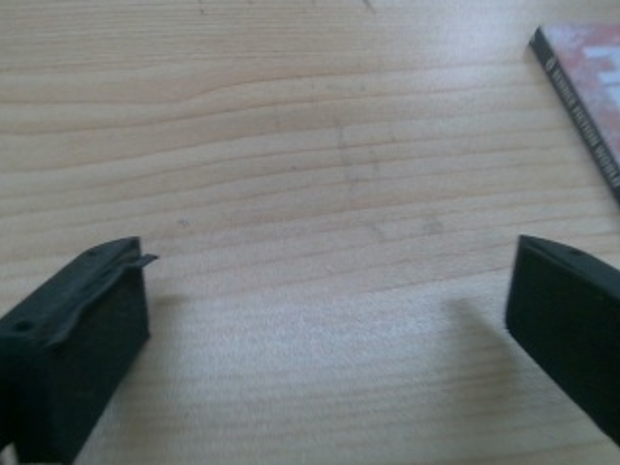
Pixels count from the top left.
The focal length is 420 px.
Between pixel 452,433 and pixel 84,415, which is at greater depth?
Of pixel 452,433 and pixel 84,415, the one farther from the camera is pixel 452,433.
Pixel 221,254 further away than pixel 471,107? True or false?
false
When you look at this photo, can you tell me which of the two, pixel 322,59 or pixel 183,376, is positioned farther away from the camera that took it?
Of pixel 322,59 and pixel 183,376, the one sitting further away is pixel 322,59.
